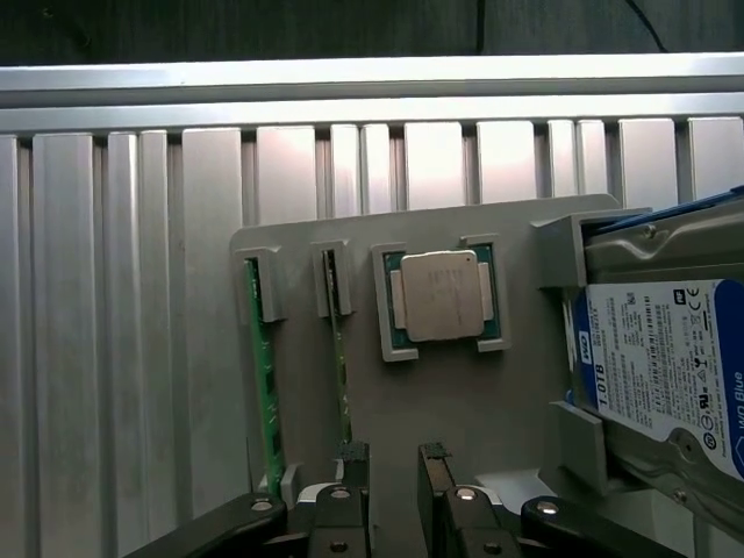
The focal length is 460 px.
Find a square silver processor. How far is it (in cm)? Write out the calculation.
Position in the image: (440, 281)
Opposite edges: (437, 253), (446, 338)
Size in pixels = sqrt((446 - 437)^2 + (338 - 253)^2) = 85 px
Real size: about 4.2 cm
Depth = focal length * real size / size in pixels = 460 * 4.2 / 85 = 22.7 cm
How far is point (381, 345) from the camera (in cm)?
22.6
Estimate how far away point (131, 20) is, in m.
1.104
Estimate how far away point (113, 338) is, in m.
0.241
